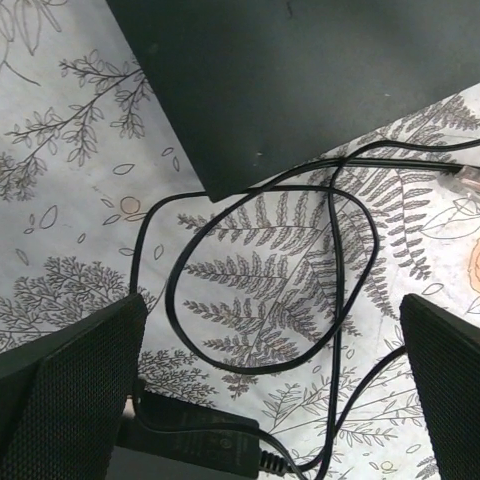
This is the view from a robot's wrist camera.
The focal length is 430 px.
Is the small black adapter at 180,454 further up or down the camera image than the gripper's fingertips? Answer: In the camera image, the small black adapter at 180,454 appears further down.
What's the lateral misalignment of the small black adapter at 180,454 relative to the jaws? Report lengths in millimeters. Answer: Maybe 39 mm to the left.
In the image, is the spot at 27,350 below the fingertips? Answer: Yes.
